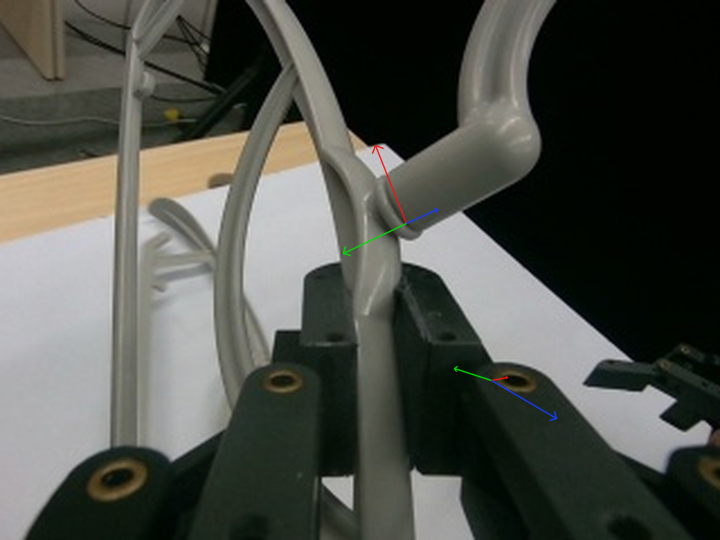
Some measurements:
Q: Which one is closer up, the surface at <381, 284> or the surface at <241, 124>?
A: Closer: the surface at <381, 284>
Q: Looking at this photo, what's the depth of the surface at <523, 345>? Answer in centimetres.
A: About 51.7 cm.
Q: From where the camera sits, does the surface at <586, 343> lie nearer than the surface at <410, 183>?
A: no
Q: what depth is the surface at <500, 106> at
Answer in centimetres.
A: I'd estimate 8.9 cm.
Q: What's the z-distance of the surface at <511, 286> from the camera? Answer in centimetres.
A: The camera is 57.7 cm from the surface at <511, 286>.
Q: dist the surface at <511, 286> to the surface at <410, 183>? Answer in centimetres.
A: It comes to 50.4 cm.
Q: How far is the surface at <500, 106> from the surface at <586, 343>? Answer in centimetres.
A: ~53.3 cm
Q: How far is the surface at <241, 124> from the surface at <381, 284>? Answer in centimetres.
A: 167.0 cm or so.
